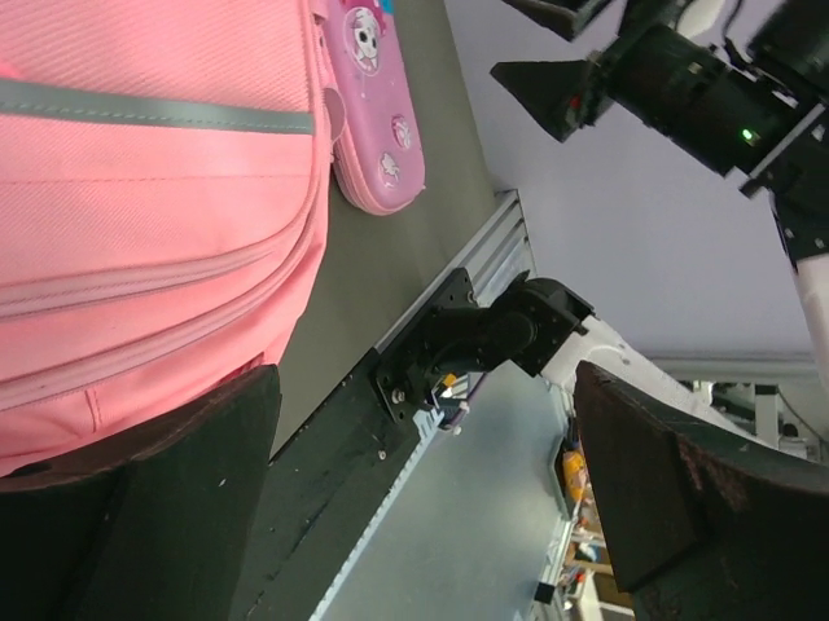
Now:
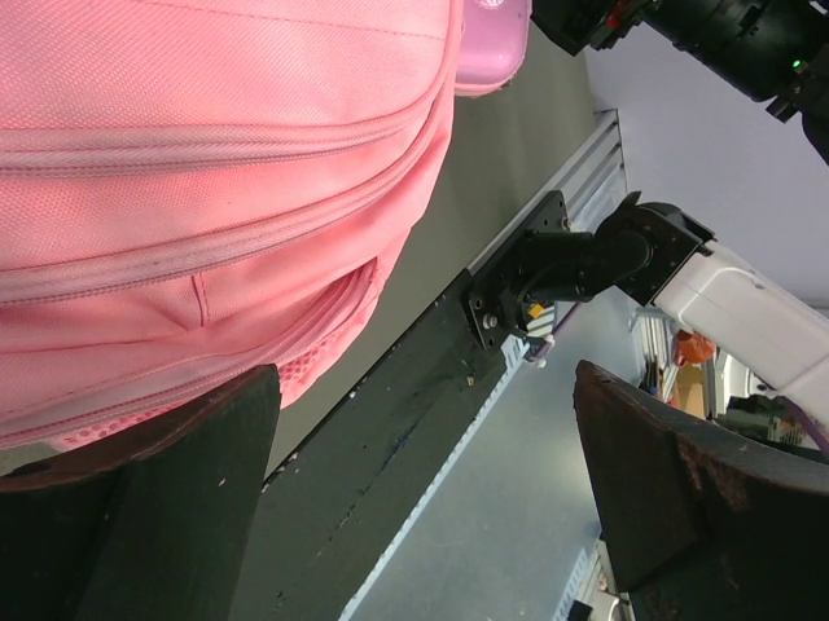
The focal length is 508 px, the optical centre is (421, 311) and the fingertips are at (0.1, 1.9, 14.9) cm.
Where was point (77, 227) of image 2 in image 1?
out of view
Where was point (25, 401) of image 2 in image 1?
out of view
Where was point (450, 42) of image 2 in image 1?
[314, 176]
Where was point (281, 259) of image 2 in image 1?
[169, 366]
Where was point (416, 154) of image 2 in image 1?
[293, 263]
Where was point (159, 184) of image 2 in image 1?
[44, 323]
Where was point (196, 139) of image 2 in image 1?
[78, 284]
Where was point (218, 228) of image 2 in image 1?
[103, 349]
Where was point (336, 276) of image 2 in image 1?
[224, 373]
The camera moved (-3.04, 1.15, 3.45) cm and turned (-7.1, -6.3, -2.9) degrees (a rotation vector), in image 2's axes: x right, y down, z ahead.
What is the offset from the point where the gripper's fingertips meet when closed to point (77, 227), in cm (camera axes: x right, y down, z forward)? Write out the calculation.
Same point in image 1: out of view, so can't triangulate
Depth ≈ 12.2 cm
Right of the camera = (x - centre x) * depth / focal length = (77 - 421) * 12.2 / 508 = -8.3 cm
Down from the camera = (y - centre y) * depth / focal length = (227 - 311) * 12.2 / 508 = -2.0 cm
Offset = (right, down, depth) - fingertips = (-8.3, -2.0, 12.2) - (0.1, 1.9, 14.9) = (-8.4, -3.9, -2.7) cm
Is that point where the fingertips would close? no
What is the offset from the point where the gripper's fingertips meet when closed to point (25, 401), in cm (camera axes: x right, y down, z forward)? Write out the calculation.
Same point in image 1: out of view, so can't triangulate
Depth ≈ 13.3 cm
Right of the camera = (x - centre x) * depth / focal length = (25 - 421) * 13.3 / 508 = -10.4 cm
Down from the camera = (y - centre y) * depth / focal length = (401 - 311) * 13.3 / 508 = 2.4 cm
Offset = (right, down, depth) - fingertips = (-10.4, 2.4, 13.3) - (0.1, 1.9, 14.9) = (-10.5, 0.5, -1.6) cm
Is that point where the fingertips would close? no
